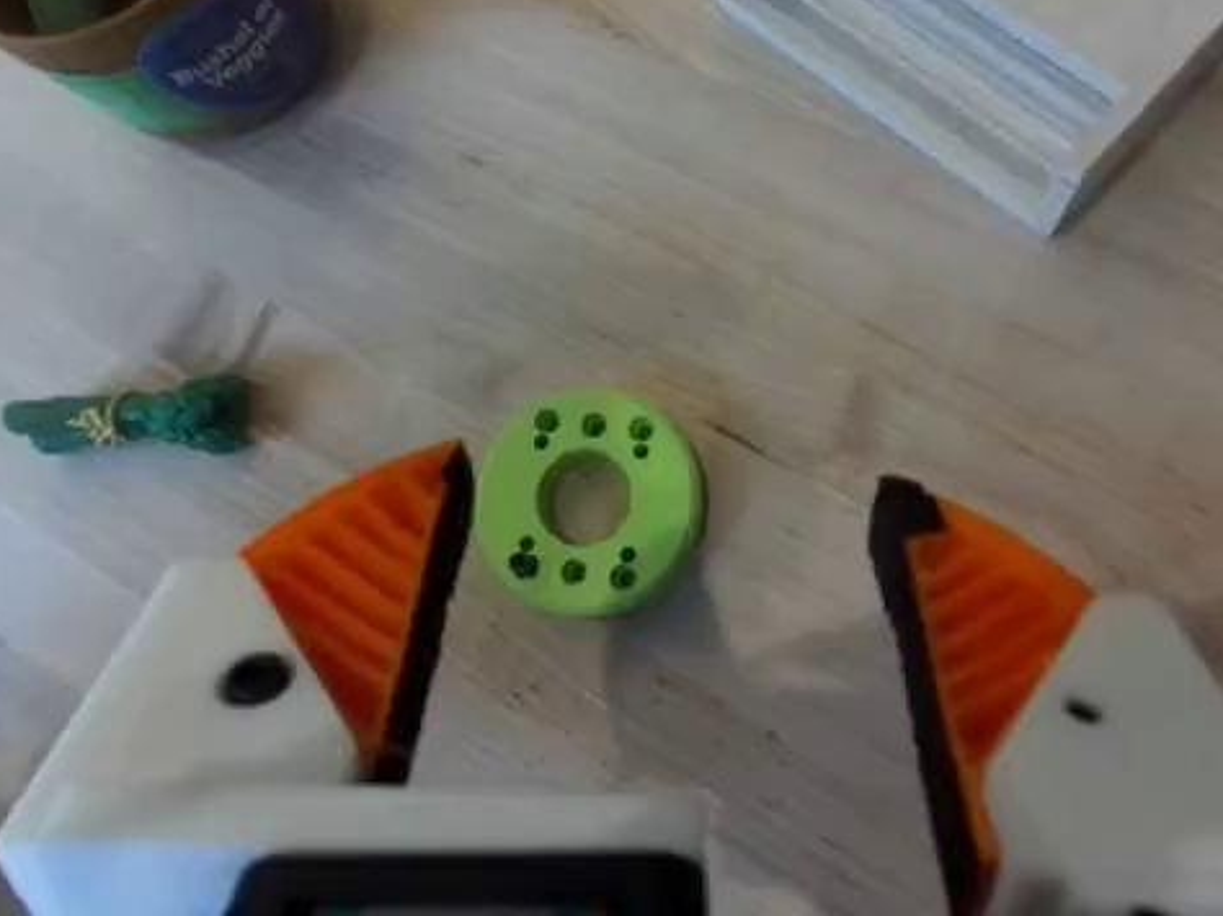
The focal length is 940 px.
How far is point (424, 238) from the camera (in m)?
0.422
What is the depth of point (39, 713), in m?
0.399
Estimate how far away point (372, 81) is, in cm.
44.5
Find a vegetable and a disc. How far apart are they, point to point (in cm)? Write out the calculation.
Vegetable: pixel (140, 416), depth: about 39.9 cm
Disc: pixel (586, 504), depth: about 37.9 cm
Offset across the image: about 19.4 cm
Depth offset = 39.9 - 37.9 = 2.0 cm
Total distance = sqrt(offset across the image^2 + depth offset^2) = sqrt(19.4^2 + 2.0^2) = 19.5 cm
